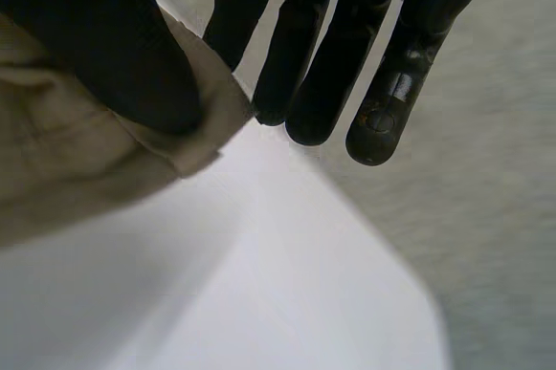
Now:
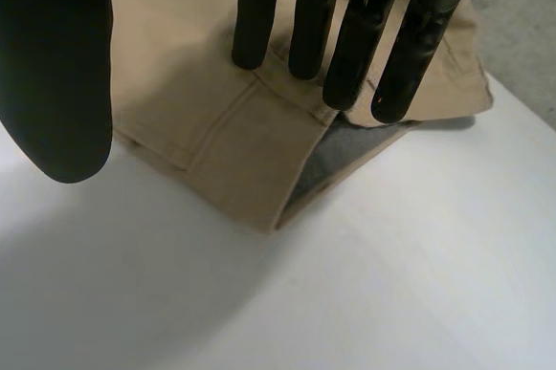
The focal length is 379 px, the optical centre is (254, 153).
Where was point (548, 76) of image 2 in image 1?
[338, 148]
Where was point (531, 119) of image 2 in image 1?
[324, 187]
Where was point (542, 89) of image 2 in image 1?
[333, 158]
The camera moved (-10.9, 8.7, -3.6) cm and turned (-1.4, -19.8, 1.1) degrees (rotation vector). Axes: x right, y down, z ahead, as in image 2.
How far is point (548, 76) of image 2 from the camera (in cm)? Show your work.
Same point in image 1: (338, 148)
Lens distortion: small
Without the rotation = (338, 148) rotated by (1.4, 19.8, -1.1) degrees = (493, 134)
Shift in y = 134 - 76 = 58 px
Pixels from centre = 134 - 153 = -19 px
Depth = (focal length * move down - pixels from centre * move ahead) / shift = (379 * 8.7 - (-19) * (-3.6)) / 58 = (3297.3 - 68.4) / 58 = 3228.9 / 58 = 55.7 cm
